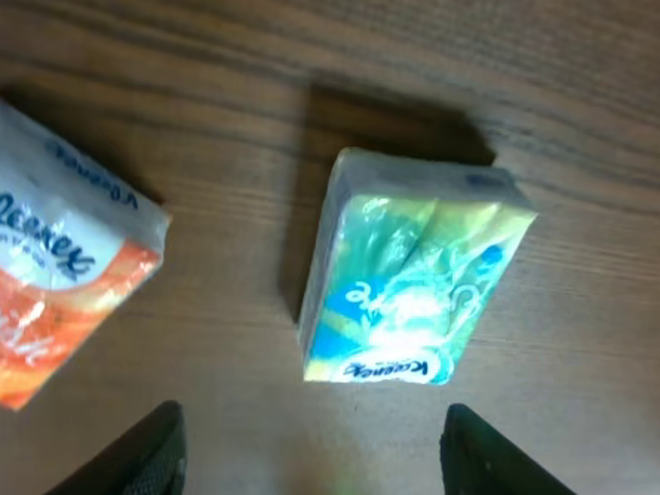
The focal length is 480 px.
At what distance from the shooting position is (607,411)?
25.6 centimetres

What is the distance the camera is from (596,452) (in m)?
0.286

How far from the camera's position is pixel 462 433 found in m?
0.083

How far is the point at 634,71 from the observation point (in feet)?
0.451

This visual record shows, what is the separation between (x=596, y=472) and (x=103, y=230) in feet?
1.070

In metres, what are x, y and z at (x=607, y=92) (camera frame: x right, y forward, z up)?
(0.079, 0.140, 0.044)

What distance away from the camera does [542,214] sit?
0.164 meters

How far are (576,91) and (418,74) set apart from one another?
0.048 m

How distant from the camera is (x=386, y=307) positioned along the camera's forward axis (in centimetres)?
13.6

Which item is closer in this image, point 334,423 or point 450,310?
point 450,310

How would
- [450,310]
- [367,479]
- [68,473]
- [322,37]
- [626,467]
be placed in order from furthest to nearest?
[626,467] → [367,479] → [68,473] → [450,310] → [322,37]

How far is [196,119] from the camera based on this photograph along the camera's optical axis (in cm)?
12.2

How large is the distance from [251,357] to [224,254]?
5.1cm

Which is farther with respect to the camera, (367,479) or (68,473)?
(367,479)

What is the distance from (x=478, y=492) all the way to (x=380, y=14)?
10.3 centimetres

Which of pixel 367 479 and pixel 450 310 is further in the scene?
pixel 367 479

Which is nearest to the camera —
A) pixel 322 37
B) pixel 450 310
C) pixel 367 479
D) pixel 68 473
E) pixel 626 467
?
pixel 322 37

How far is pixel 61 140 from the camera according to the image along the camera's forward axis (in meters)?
0.115

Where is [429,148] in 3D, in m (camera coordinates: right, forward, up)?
(0.028, 0.140, 0.028)

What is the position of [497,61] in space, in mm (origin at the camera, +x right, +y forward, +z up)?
(44, 128, 49)

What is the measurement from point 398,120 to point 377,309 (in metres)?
0.052

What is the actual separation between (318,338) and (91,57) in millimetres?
94

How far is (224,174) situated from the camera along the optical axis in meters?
0.133
